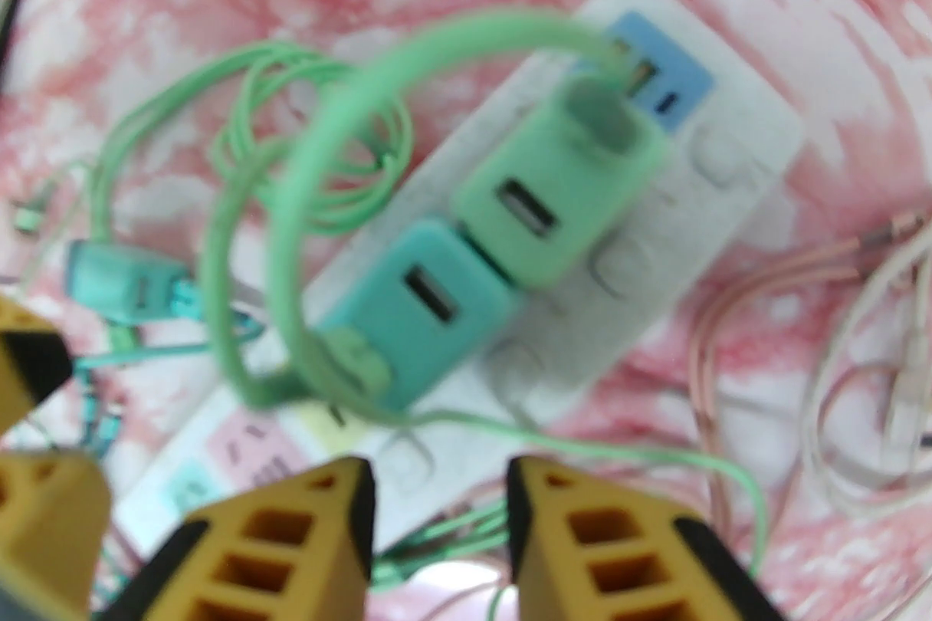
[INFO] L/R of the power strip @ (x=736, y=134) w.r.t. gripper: right
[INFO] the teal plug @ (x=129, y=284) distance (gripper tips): 14 centimetres
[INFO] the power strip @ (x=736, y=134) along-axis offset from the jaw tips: 7 centimetres
